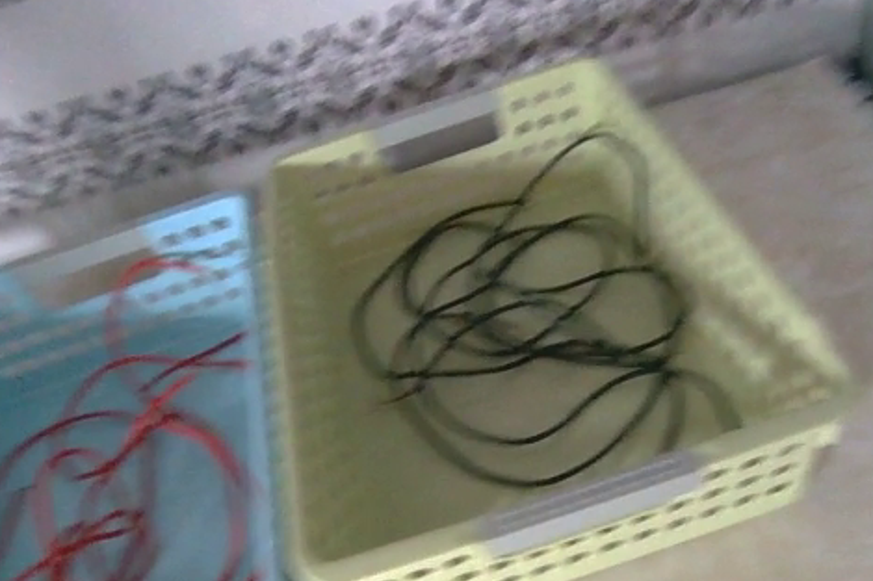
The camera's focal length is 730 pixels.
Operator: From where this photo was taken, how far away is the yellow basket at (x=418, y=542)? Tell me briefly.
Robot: The camera is 247 mm from the yellow basket at (x=418, y=542).
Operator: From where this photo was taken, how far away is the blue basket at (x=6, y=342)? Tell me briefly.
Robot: The camera is 435 mm from the blue basket at (x=6, y=342).
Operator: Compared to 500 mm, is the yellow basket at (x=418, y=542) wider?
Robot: No.
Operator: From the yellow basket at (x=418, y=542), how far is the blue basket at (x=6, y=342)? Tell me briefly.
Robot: Just about 339 mm.
